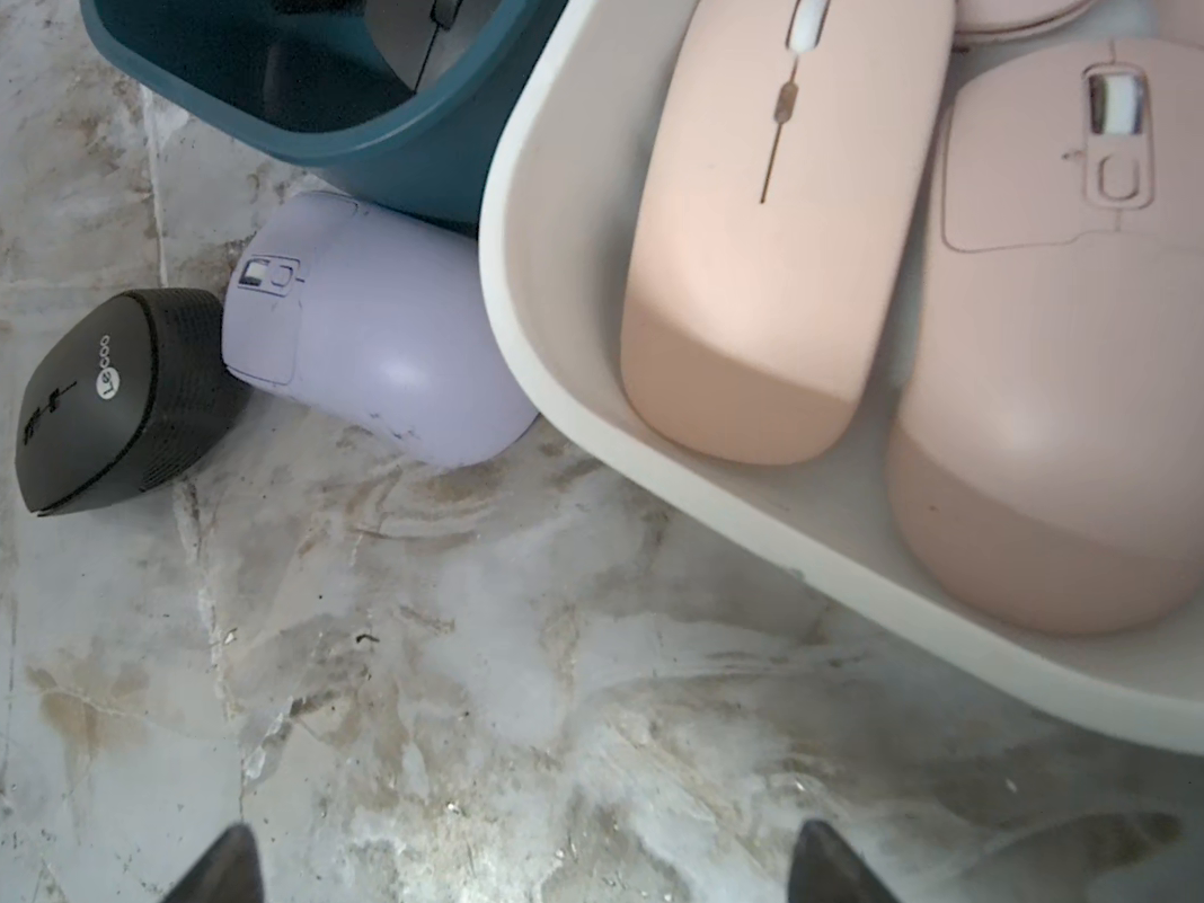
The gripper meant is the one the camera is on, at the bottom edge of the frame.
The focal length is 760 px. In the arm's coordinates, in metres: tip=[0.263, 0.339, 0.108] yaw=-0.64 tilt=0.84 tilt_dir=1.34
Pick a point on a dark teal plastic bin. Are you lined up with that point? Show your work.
Dark teal plastic bin: at (285, 80)
Where the gripper would land, going straight down: (690, 786)
Error right in the picture ≈ -0.126 m
Error up in the picture ≈ 0.210 m
Picture right, in the arm's axes = (cos(yaw), sin(yaw)) = (cos(-0.64), sin(-0.64)) = (0.802, -0.597)
Picture up, in the arm's axes = (-sin(yaw), cos(yaw)) = (0.597, 0.802)
Move = error right × picture right + error up × picture up = -0.126 × (0.802, -0.597) + 0.210 × (0.597, 0.802) = (0.024, 0.244) m
New position = tip + move = (0.263, 0.339) + (0.024, 0.244) = (0.287, 0.583) m
Distance to move = √(0.024² + 0.244²) = 0.245 m
Lined up (within 0.02 m)? 0.245 ≥ 0.02, so no
